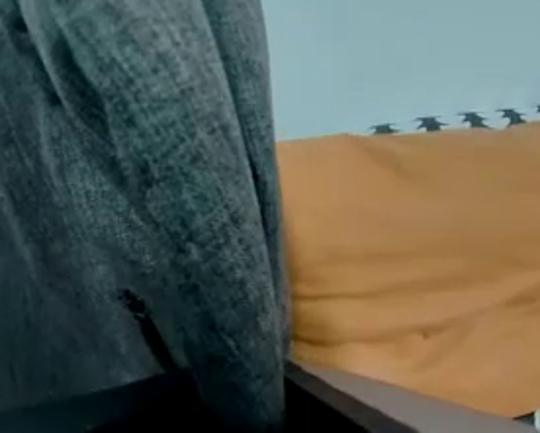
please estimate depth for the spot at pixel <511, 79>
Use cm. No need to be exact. About 34 cm from the camera.
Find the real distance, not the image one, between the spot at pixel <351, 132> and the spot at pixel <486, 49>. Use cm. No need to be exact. Around 23 cm, point to point.
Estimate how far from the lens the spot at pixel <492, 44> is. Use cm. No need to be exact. About 32 cm from the camera.
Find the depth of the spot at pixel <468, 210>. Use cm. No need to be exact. It's 27 cm away.
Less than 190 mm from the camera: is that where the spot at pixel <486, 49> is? No.
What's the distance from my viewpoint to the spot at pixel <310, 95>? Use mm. Around 392 mm.
